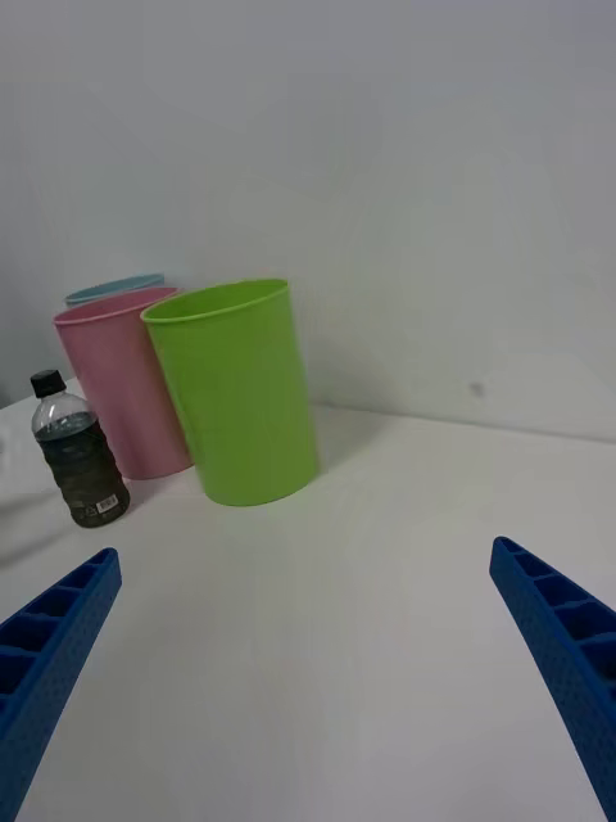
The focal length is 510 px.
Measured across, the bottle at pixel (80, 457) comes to 6.5 centimeters.
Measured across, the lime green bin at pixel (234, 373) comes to 13.9 centimeters.
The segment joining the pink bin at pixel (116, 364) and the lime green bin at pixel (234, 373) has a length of 18.0 centimeters.
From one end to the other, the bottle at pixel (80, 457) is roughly 18.7 centimeters.
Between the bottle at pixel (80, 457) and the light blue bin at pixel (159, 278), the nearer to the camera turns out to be the bottle.
